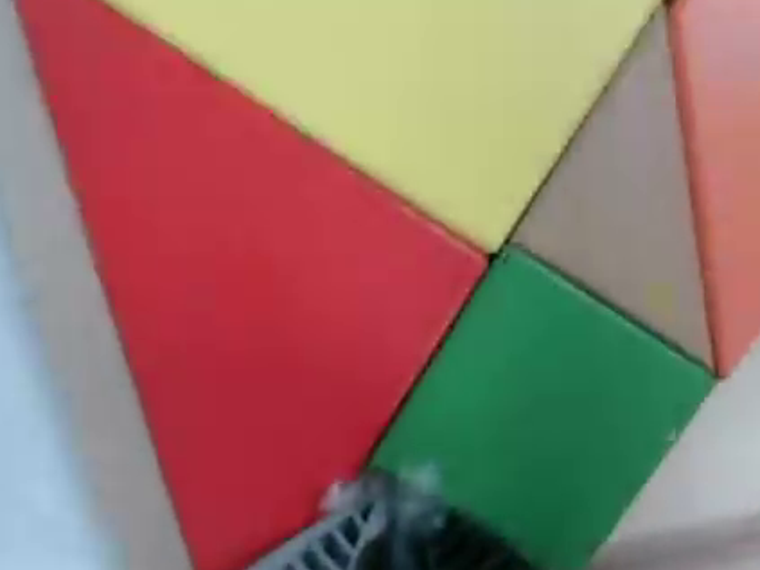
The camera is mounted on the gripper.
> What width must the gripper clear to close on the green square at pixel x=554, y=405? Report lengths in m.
0.034 meters.
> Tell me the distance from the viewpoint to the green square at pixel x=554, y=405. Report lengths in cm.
10.7 centimeters.
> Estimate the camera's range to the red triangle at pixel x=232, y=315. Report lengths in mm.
102 millimeters.
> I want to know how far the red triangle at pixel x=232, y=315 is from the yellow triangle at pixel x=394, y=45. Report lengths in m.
0.038 meters.
